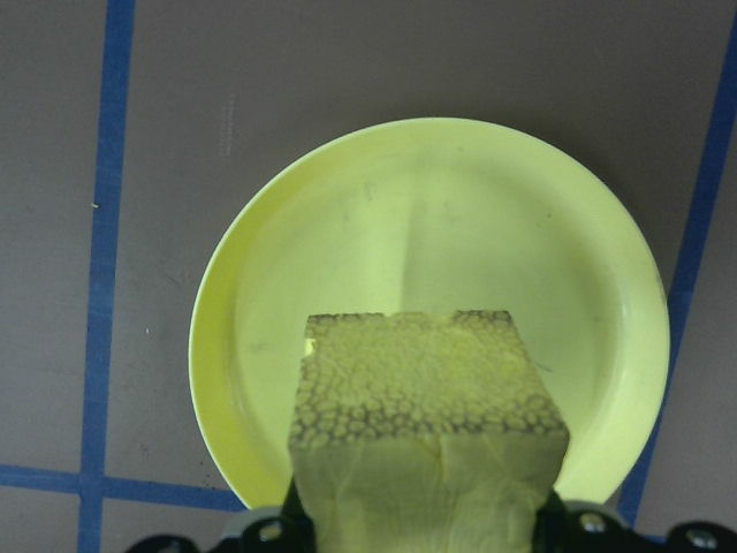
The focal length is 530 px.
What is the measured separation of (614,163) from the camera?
0.696 feet

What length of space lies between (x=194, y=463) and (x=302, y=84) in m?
0.16

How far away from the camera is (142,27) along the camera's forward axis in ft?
0.65

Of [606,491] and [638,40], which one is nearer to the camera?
[606,491]

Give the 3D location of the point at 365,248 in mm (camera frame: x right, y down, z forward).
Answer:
(-3, -11, 211)

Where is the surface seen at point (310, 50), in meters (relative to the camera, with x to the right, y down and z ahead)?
(-0.024, -0.085, 0.201)

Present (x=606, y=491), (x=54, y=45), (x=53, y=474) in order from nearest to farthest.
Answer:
(x=606, y=491) < (x=54, y=45) < (x=53, y=474)

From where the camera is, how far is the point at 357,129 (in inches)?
8.12

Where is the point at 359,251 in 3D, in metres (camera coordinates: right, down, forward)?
(-0.005, -0.010, 0.211)

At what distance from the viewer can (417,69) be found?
0.20 metres

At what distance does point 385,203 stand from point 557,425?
11.6 centimetres

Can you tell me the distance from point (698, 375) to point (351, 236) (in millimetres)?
161

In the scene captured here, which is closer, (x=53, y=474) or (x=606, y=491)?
(x=606, y=491)

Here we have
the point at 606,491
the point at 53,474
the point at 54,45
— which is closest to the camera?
the point at 606,491

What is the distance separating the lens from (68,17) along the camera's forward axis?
0.20 meters

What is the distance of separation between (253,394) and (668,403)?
178 millimetres

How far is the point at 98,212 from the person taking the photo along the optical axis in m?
0.21

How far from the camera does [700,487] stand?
240mm

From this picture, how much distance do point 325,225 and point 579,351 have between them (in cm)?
11.7

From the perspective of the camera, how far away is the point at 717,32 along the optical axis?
20.5 centimetres

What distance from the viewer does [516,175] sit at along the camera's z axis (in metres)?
0.20

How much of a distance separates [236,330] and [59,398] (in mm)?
82
